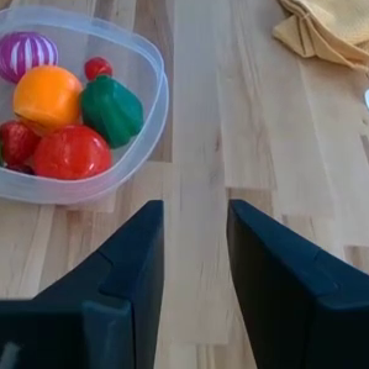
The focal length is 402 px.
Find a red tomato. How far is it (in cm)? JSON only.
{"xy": [69, 152], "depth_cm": 27.6}
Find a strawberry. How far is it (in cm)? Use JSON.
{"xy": [15, 142], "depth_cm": 29.2}
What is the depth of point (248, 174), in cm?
33.5
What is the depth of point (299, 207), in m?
0.32
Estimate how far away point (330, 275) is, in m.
0.06
